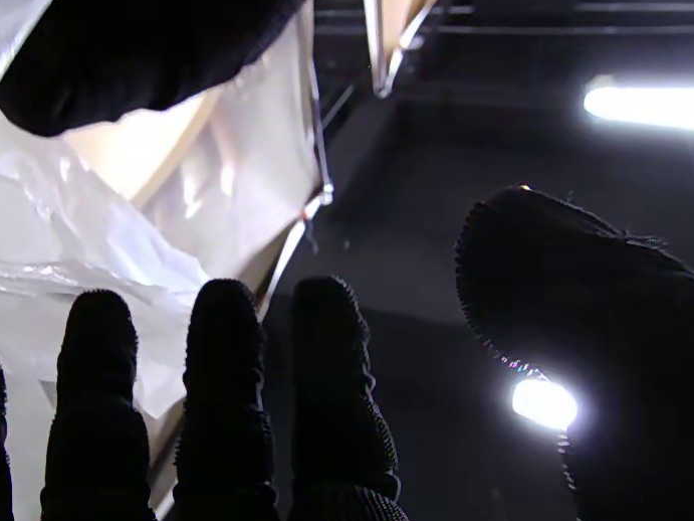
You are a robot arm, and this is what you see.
Seen from the camera, point (313,186) lies at a depth of 53 in.
The z-distance from the camera to point (385,3) is 63 in.
The image puts point (121,66) at a depth of 5 in.
The scene depth at point (150,0) is 5 in.
